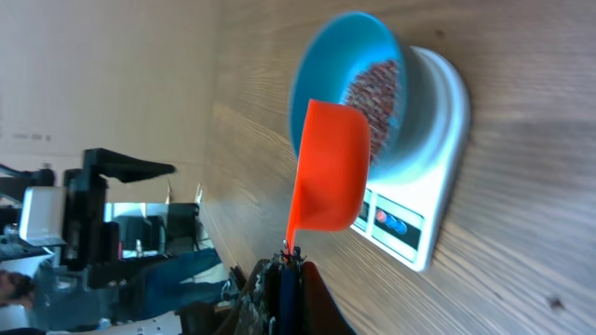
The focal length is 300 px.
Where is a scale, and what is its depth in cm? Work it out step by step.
Location: (406, 195)
Endpoints: (388, 252), (451, 64)
Size in pixels = √((451 - 388)² + (252 - 64)²) = 198 px
True size ≈ 20.3 cm
Distance from the camera = focal length · true size / size in pixels = 300 · 20.3 / 198 = 30.8 cm
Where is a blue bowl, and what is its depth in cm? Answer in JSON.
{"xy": [355, 42], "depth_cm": 31.9}
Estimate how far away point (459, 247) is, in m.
0.28
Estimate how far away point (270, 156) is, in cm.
62.7
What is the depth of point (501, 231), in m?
0.25
